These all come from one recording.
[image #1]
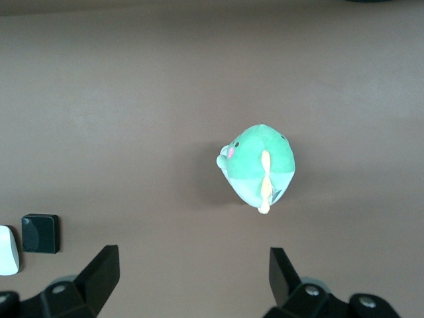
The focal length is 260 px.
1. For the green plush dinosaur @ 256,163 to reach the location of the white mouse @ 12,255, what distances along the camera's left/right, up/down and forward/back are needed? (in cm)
50.6cm to the left, then 20.6cm down, then 19.9cm forward
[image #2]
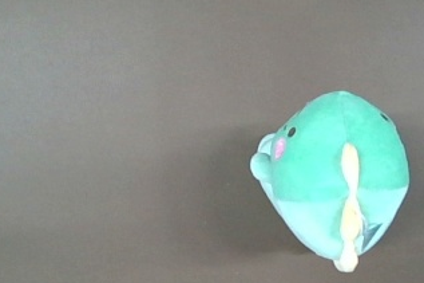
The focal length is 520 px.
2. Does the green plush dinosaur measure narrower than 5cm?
no
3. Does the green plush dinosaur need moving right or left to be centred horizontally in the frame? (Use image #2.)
left
